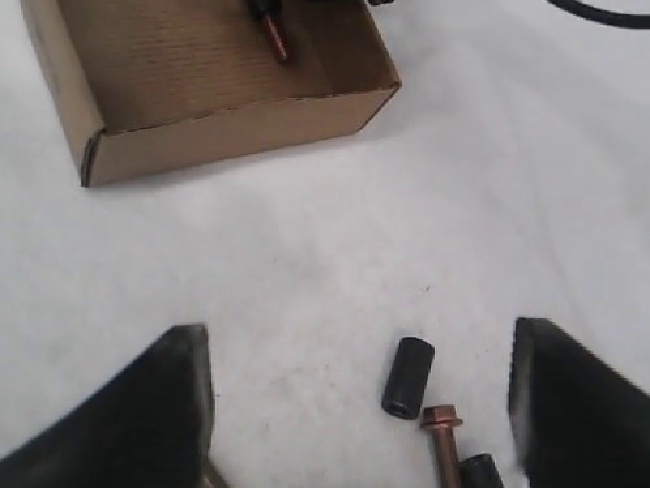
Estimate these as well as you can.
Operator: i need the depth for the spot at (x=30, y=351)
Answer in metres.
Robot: 0.254 m
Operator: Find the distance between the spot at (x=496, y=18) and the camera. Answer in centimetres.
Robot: 43.0 cm
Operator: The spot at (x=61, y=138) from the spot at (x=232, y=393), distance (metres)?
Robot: 0.132 m
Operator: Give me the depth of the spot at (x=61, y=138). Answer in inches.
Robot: 11.2 in
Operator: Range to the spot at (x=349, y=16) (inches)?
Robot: 12.7 in
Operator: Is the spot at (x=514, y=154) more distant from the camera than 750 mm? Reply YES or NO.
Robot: NO
